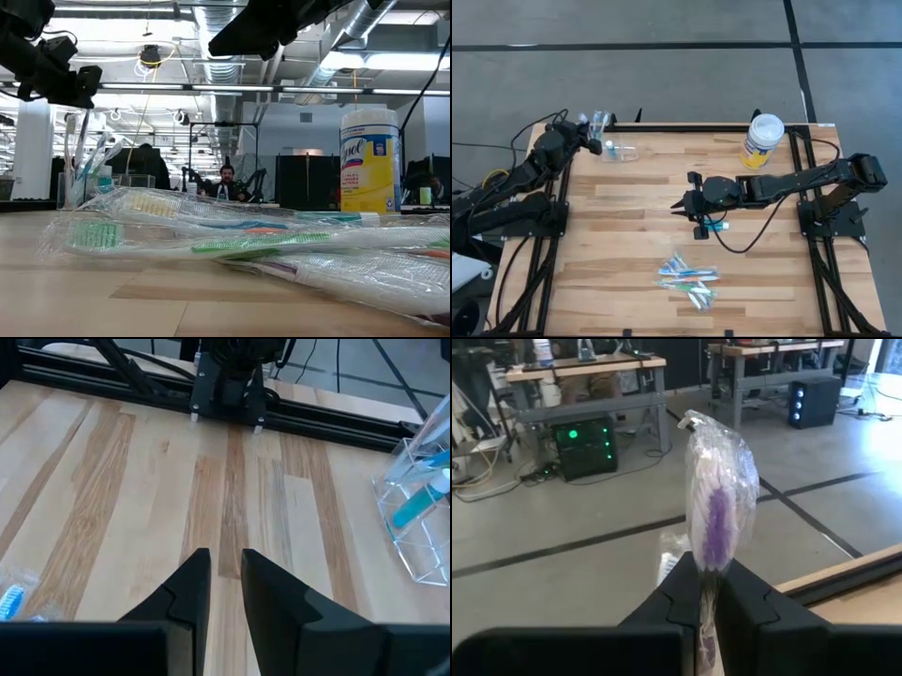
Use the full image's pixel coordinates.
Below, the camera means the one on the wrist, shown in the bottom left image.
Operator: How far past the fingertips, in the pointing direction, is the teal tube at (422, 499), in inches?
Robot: 10.4 in
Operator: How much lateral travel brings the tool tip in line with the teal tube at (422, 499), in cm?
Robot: 27.2 cm to the right
